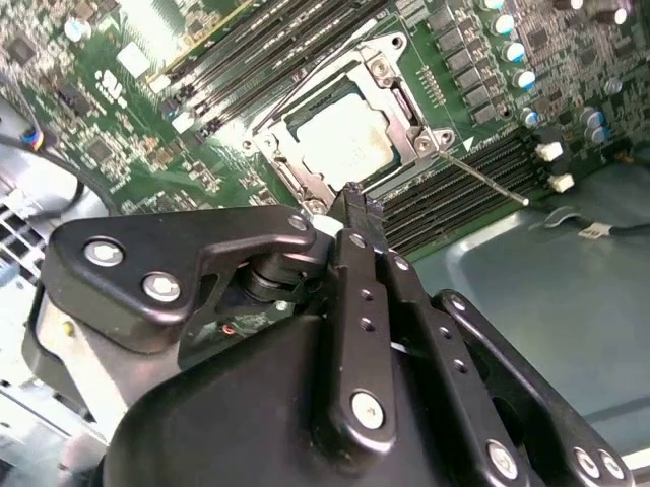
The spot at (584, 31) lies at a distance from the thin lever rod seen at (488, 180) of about 81 mm.
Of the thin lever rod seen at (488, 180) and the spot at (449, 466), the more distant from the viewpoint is the thin lever rod seen at (488, 180).
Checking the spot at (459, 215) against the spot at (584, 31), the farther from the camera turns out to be the spot at (459, 215).
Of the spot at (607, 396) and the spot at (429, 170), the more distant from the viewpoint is the spot at (429, 170).
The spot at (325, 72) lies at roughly 202 mm from the camera.
